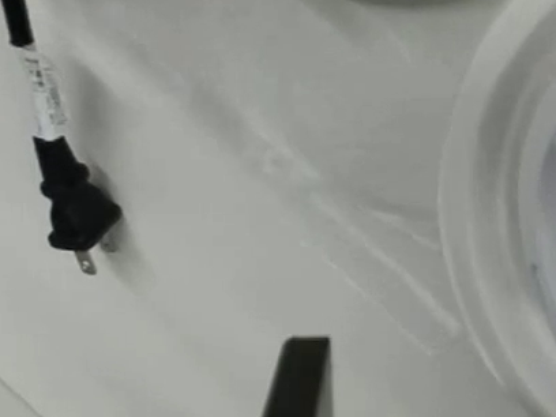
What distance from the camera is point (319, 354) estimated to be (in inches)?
5.91

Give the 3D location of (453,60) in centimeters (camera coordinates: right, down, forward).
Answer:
(4.6, -3.9, 26.0)

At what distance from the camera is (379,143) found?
0.945 feet

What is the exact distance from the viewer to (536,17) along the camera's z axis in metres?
0.19

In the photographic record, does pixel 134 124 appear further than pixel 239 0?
Yes

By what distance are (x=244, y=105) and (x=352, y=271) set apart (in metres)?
0.06

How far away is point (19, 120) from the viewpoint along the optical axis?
0.40 m

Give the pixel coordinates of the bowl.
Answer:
(479, 168)

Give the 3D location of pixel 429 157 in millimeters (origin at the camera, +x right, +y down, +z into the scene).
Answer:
(43, -14, 280)

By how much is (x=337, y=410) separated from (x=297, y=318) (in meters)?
0.04

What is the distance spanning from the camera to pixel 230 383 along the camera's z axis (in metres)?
0.39

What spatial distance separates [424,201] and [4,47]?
180 millimetres

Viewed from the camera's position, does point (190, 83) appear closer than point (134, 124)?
Yes

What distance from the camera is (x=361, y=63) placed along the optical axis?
27.8cm

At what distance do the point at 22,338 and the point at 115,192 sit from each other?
131 mm

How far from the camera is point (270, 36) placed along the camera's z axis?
0.960 feet

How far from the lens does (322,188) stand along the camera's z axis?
0.31 metres
